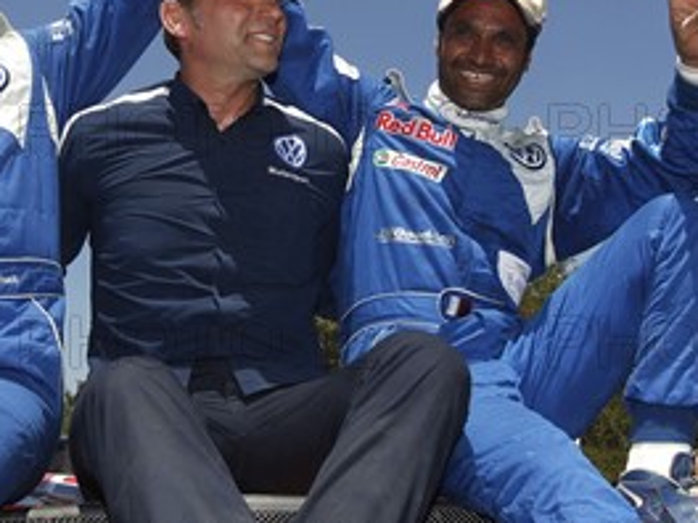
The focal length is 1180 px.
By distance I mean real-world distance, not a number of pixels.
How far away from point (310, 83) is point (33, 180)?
101cm

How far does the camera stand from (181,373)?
8.75ft

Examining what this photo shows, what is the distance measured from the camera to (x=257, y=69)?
3133 millimetres

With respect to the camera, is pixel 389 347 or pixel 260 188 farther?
pixel 260 188

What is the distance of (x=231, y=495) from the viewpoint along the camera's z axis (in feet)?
6.45

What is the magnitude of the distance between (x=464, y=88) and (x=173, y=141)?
95 cm

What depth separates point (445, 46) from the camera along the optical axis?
3.59 meters

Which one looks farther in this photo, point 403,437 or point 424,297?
point 424,297

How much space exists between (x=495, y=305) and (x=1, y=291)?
128cm

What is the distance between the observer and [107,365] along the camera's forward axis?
7.37 ft

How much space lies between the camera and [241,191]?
116 inches

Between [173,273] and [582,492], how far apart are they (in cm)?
112

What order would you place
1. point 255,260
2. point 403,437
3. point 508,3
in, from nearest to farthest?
point 403,437 → point 255,260 → point 508,3

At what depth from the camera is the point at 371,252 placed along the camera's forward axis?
309 cm

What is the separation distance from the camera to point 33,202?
275 centimetres

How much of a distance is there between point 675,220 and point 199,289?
1.14 meters

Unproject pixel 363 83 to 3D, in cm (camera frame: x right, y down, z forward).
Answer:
(4, -54, 354)

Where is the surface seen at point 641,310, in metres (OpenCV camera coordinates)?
(0.70, 0.11, 2.90)

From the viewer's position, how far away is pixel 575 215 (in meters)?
3.56

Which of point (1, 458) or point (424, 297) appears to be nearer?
point (1, 458)

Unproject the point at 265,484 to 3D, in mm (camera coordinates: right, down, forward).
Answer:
(-178, 473, 2537)

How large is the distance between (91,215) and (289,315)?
60 cm

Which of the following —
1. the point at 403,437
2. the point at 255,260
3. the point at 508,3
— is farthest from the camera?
the point at 508,3
